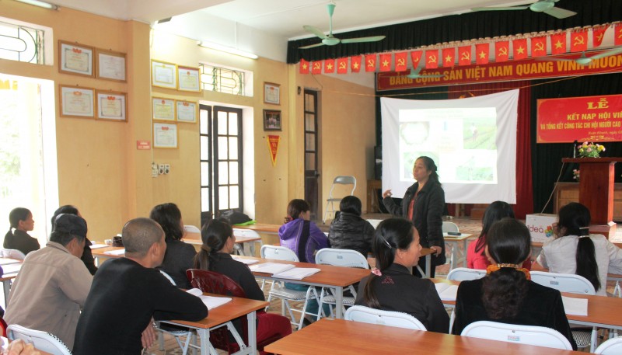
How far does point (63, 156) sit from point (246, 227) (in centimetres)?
233

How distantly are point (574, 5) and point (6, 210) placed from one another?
681 centimetres

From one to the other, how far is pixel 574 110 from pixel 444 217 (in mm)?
3271

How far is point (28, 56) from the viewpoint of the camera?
4848 millimetres

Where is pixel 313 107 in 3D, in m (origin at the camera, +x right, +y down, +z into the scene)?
(0.05, -1.29, 9.17)

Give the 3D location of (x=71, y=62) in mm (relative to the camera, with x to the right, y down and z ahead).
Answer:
(-2430, -1166, 5051)

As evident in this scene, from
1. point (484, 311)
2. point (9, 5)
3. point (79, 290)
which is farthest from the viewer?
point (9, 5)

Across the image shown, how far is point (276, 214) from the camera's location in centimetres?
812

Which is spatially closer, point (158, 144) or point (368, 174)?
point (158, 144)

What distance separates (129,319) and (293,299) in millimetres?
1736

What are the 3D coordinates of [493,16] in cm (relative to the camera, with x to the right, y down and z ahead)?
(226, -199, 617)

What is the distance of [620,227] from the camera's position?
29.5 ft

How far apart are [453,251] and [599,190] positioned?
2226mm

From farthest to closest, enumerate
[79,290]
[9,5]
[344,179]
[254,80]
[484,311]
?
1. [344,179]
2. [254,80]
3. [9,5]
4. [79,290]
5. [484,311]

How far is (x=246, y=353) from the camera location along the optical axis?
2428 mm

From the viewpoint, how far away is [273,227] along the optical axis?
20.2ft

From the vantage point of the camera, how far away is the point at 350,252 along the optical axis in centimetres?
354

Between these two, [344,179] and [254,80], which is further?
[344,179]

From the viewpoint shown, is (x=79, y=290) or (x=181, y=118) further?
(x=181, y=118)

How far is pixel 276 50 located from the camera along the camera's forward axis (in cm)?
795

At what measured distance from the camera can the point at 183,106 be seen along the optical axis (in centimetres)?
639

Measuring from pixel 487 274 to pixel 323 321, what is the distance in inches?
26.6

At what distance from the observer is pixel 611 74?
9266 mm
